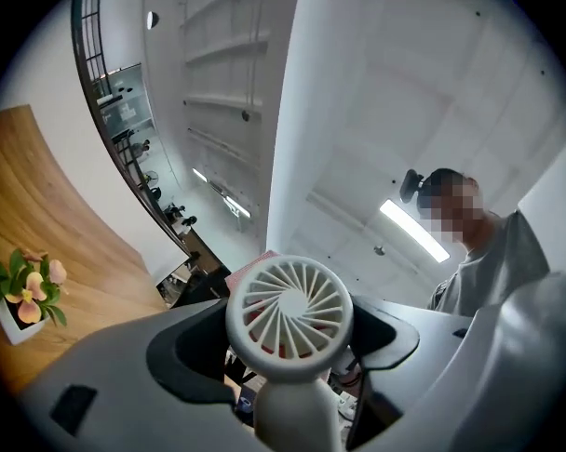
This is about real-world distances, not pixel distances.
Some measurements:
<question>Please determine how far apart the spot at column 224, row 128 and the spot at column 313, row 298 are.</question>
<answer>About 485.5 centimetres.</answer>
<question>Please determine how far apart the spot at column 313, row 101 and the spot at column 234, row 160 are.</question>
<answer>About 351.1 centimetres.</answer>
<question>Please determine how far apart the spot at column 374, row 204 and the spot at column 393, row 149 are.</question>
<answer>About 107.1 centimetres.</answer>
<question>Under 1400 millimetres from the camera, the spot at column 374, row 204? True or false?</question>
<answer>False</answer>
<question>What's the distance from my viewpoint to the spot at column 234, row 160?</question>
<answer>Looks like 413.1 centimetres.</answer>
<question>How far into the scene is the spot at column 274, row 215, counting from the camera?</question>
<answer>Depth: 234.0 centimetres.</answer>
